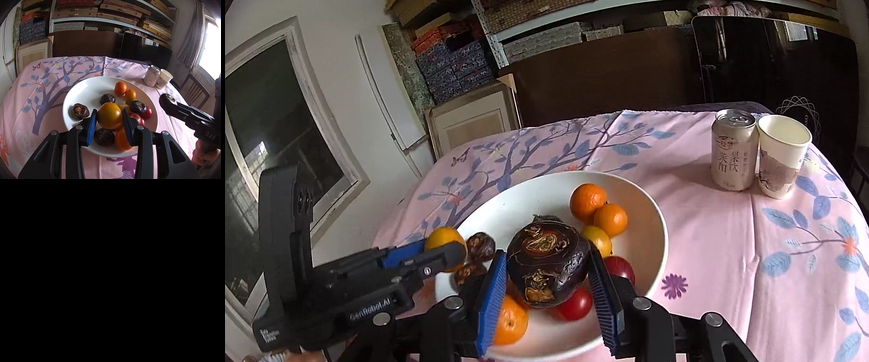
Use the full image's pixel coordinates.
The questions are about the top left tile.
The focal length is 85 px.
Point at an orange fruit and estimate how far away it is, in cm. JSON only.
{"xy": [110, 115], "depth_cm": 10.4}
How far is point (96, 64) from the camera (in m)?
0.41
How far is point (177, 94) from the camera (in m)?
0.36
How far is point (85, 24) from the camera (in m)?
0.80
